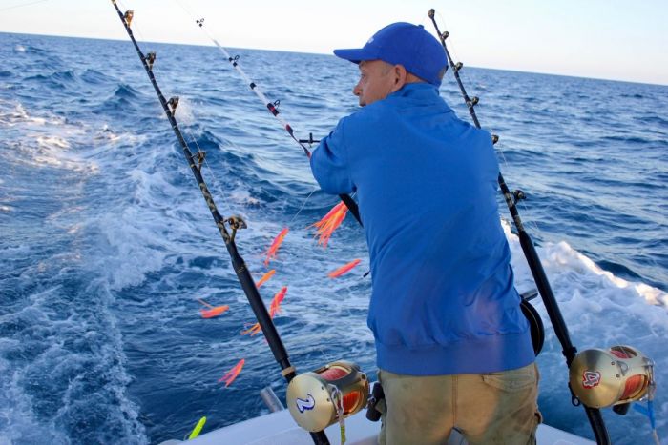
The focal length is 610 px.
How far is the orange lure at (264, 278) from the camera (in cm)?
608.0
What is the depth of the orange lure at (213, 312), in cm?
532.8
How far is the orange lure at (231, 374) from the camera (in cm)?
435.5
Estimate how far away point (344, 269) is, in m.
6.504
